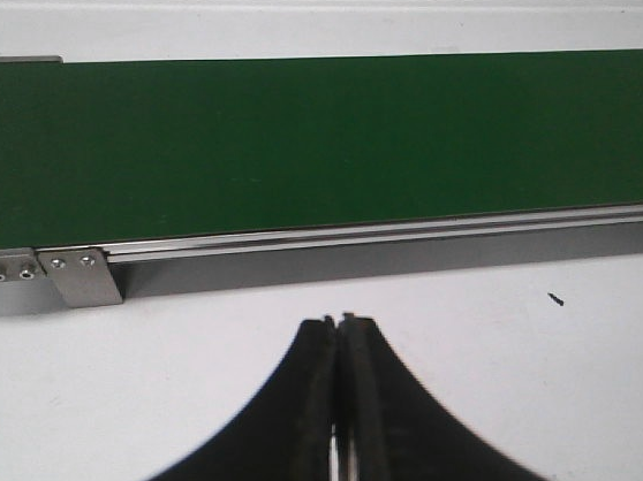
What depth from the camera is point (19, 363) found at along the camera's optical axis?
35.1cm

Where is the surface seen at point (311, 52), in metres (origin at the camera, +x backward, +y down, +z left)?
(-0.524, -0.176, 0.009)

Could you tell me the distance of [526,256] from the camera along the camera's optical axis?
42.5cm

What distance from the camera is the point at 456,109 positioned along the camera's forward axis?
0.402 m

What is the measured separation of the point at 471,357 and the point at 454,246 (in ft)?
0.285

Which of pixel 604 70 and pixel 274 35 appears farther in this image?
pixel 274 35

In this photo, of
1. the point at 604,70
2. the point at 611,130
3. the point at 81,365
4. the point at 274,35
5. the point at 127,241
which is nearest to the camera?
the point at 127,241

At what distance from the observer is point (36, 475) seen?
0.319m

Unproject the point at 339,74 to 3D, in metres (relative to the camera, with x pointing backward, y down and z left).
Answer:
(-0.411, -0.122, -0.013)

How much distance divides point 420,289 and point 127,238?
0.199 m

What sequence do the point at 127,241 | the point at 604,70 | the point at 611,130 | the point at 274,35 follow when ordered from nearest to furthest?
the point at 127,241 < the point at 611,130 < the point at 604,70 < the point at 274,35

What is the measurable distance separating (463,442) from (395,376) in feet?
0.067

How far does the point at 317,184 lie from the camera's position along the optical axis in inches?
13.99

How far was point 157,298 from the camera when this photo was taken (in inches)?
14.98

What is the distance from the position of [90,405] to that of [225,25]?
35.8cm

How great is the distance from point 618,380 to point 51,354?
0.365 m

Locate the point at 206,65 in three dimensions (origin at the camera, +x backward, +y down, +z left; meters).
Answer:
(-0.403, -0.125, 0.082)

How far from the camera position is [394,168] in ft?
1.208

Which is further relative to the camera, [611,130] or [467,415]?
[611,130]

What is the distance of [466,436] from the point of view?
0.074m

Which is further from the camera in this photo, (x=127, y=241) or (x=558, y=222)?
(x=558, y=222)

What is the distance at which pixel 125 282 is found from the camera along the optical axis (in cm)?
38.5

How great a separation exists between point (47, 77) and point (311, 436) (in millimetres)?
382
